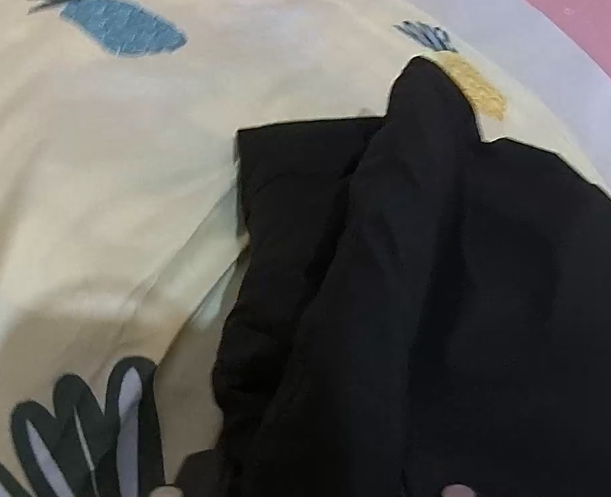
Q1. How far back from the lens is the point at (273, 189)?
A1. Roughly 189 mm.

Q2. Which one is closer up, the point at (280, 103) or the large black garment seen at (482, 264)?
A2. The large black garment seen at (482, 264).

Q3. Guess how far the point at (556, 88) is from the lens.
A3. Roughly 526 mm.

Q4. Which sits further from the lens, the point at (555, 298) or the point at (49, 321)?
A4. The point at (555, 298).

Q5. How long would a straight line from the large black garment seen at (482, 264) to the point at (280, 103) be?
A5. Roughly 183 mm.

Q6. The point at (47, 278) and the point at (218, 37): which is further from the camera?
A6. The point at (218, 37).

